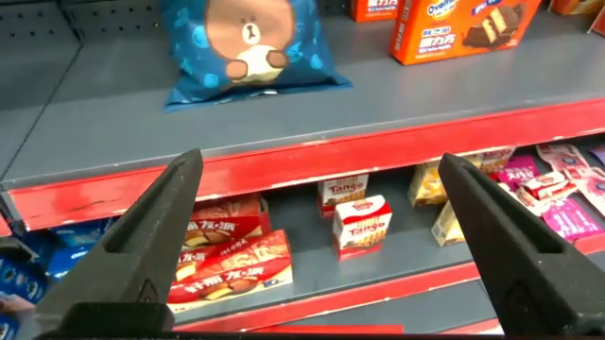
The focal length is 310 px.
In the actual world, the surface at [510, 297] is how far from the surface at [61, 92] (centimeters)?
Taking depth into account, the surface at [510, 297] and the surface at [61, 92] are 47.3 cm apart.
Range to the surface at [536, 296] (centimeters)?
The surface at [536, 296] sits 7.4 cm from the camera.
Give an estimate of the distance between the surface at [82, 148] and the surface at [536, 296]. (Unit: centimeters)
The segment joining the surface at [82, 148] and the surface at [536, 296] has a length of 36.4 cm.
